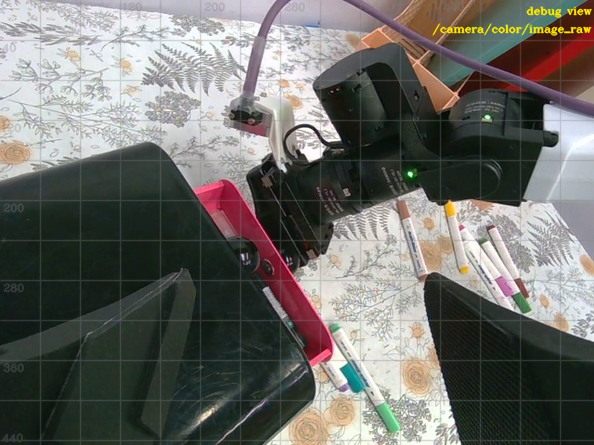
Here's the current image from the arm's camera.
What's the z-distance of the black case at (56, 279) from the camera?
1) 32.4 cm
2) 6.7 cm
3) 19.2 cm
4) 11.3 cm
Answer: 3
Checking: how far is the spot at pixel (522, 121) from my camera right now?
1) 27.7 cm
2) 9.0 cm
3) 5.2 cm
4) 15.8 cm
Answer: 1
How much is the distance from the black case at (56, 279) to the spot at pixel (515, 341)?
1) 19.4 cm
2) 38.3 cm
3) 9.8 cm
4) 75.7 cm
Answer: 1
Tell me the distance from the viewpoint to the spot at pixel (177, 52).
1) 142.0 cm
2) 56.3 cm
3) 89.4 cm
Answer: 2
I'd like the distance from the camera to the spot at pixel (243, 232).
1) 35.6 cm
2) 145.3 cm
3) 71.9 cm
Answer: 1
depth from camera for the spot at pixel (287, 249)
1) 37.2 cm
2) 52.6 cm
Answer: 1
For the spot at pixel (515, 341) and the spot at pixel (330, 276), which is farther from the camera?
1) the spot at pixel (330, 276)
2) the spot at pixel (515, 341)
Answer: 1
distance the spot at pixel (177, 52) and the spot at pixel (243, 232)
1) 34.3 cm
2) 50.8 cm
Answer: 1
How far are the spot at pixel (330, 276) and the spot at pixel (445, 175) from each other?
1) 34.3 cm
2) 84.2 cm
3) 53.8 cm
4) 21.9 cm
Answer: 4
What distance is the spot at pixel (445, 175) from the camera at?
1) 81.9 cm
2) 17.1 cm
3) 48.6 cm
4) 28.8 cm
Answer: 4
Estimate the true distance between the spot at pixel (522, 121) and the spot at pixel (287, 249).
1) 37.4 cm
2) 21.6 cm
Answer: 2
